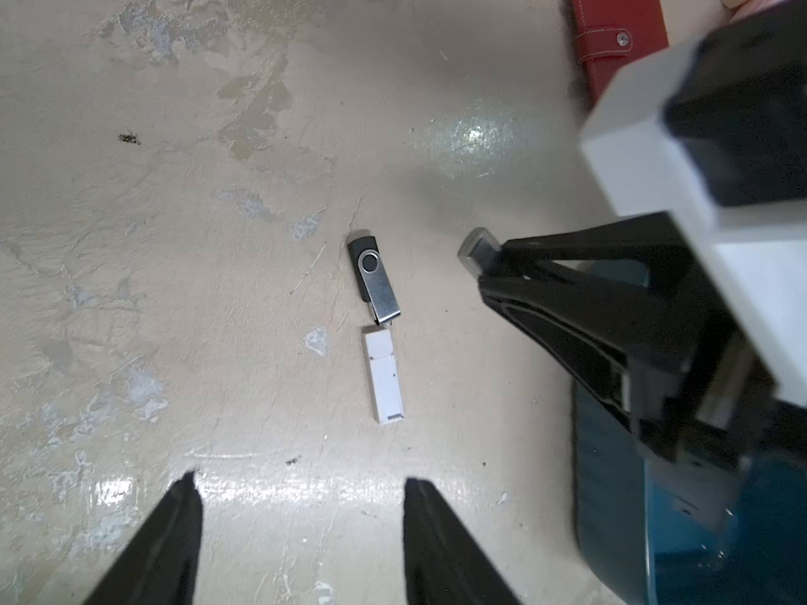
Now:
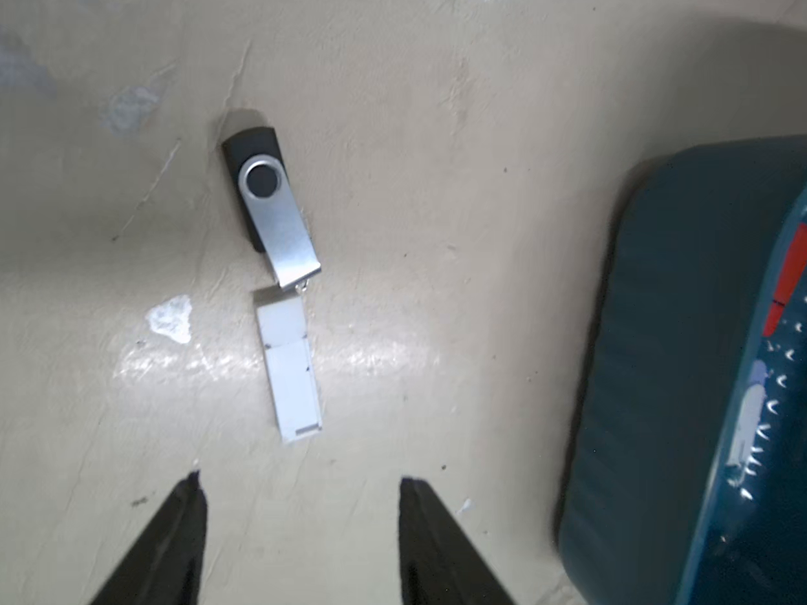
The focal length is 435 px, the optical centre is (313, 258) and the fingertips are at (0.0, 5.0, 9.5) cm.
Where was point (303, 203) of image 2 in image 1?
[389, 276]
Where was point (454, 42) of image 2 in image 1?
[463, 196]
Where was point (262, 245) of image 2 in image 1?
[368, 297]
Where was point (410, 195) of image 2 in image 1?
[447, 275]
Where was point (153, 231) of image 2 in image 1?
[310, 290]
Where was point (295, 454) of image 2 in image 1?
[386, 439]
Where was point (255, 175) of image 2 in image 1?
[366, 259]
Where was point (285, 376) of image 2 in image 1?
[380, 379]
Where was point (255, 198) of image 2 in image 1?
[366, 271]
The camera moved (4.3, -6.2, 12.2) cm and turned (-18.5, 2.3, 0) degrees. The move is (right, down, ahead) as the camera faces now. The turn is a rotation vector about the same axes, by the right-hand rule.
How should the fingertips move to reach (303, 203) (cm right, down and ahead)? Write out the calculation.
In image 1: (389, 276)
Lens distortion: small
Without the rotation = (389, 276) rotated by (18.5, -2.3, 0) degrees = (374, 133)
Disparity in x = 374 - 303 = 71 px
Pixels from centre = 374 - 313 = 61 px
Depth = (focal length * move right - pixels from centre * move ahead) / disparity = (435 * 4.3 - 61 * 12.2) / 71 = (1870.5 - 744.2) / 71 = 1126.3 / 71 = 15.9 cm
Right of the camera = (x - centre x) * depth / focal length = (303 - 313) * 15.9 / 435 = -0.4 cm
Down from the camera = (y - centre y) * depth / focal length = (203 - 258) * 15.9 / 435 = -2.0 cm
Offset = (right, down, depth) - fingertips = (-0.4, -2.0, 15.9) - (0.0, 5.0, 9.5) = (-0.4, -7.0, 6.4) cm
Would the fingertips close on that exact spot? no
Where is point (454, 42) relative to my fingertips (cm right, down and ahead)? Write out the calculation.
In image 1: (463, 196)
Lens distortion: small
Without the rotation = (463, 196) rotated by (18.5, -2.3, 0) degrees = (458, 42)
Disparity in x = 458 - 454 = 4 px, too small to triangulate
Estimated depth ~ 16.4 cm
Right of the camera ~ 5.3 cm
Down from the camera ~ -7.6 cm
Offset = (right, down, depth) - fingertips = (5.3, -7.6, 16.4) - (0.0, 5.0, 9.5) = (5.3, -12.6, 6.9) cm
Would the fingertips close on that exact spot? no
